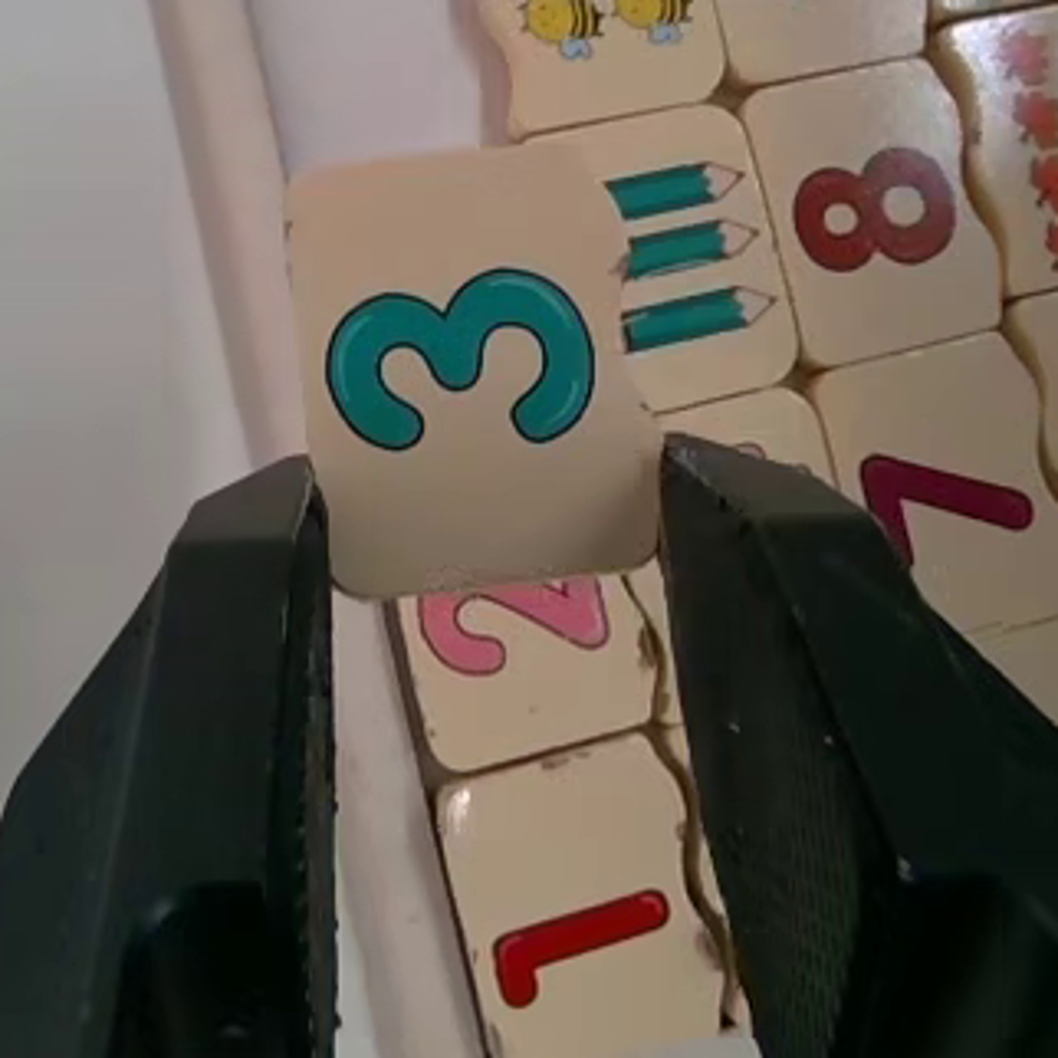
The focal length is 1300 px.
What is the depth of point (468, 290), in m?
0.10
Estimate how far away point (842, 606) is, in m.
0.07
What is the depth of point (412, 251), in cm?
9.9
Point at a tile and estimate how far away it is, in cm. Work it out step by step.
Position in the image: (484, 438)
Opposite edges: (448, 156), (501, 584)
Size in pixels = sqrt((501 - 448)**2 + (584 - 156)**2) = 431 px
Real size ~ 3.3 cm
Depth = focal length * real size / size in pixels = 1300 * 3.3 / 431 = 10.0 cm
